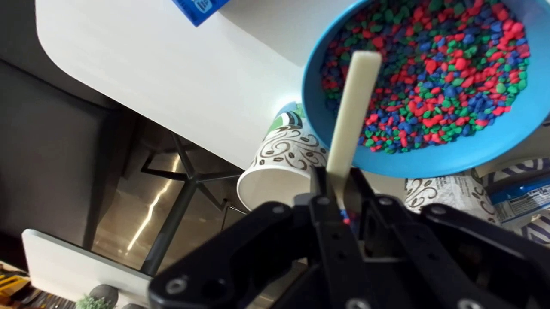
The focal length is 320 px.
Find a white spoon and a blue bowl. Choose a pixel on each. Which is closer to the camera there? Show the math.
White spoon: at (354, 116), depth ≈ 13.8 cm
Blue bowl: at (412, 165), depth ≈ 29.7 cm
Compare the depths: 13.8 < 29.7
Closer to the camera: white spoon
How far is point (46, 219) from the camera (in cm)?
143.4
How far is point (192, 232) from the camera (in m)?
2.242
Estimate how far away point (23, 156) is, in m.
1.071
